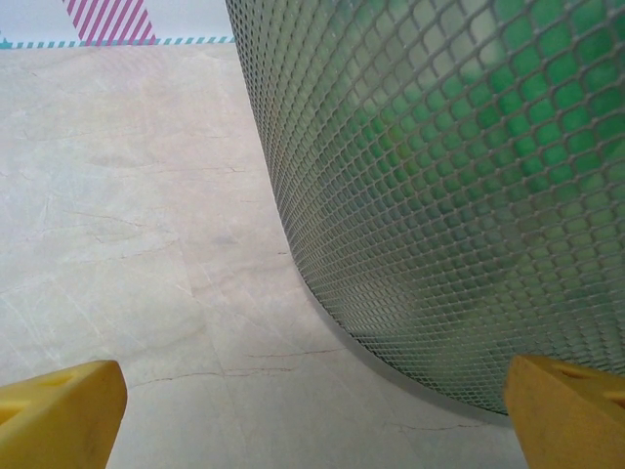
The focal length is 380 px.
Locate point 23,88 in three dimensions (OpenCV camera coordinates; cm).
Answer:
(-25.5, -13.2, 34.1)

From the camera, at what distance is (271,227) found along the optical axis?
219mm

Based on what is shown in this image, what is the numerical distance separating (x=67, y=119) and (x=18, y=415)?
30.3 centimetres

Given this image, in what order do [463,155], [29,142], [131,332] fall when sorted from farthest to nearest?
[29,142] > [131,332] > [463,155]

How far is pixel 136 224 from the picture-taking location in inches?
8.88

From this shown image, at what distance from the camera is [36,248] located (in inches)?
8.53

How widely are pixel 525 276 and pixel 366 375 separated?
10.0cm

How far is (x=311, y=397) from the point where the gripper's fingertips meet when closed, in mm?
72

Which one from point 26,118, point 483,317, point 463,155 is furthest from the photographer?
point 26,118

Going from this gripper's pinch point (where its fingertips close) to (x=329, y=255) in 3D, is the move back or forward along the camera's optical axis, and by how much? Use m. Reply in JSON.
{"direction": "forward", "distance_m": 0.032}

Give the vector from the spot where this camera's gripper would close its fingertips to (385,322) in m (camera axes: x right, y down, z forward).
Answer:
(0.024, -0.006, 0.035)

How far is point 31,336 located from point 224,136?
6.68 inches

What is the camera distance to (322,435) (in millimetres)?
148

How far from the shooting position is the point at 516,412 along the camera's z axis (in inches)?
3.52

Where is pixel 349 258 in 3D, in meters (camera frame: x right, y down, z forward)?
(0.012, 0.007, 0.114)

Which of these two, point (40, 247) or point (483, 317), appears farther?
point (40, 247)

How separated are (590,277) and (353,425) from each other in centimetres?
10.9

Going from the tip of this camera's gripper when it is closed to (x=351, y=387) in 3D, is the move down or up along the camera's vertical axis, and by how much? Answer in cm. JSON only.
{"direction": "down", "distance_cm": 2.8}

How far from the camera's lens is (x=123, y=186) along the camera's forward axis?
248mm

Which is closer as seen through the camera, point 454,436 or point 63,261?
point 454,436

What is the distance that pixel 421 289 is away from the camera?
0.331 feet

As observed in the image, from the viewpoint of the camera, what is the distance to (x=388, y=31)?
0.060 m

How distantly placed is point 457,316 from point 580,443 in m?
0.037

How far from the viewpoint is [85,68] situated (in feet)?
1.177

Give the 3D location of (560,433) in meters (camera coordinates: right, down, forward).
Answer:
(0.050, 0.039, 0.075)

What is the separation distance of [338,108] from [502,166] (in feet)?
0.109

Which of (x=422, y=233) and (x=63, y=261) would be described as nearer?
(x=422, y=233)
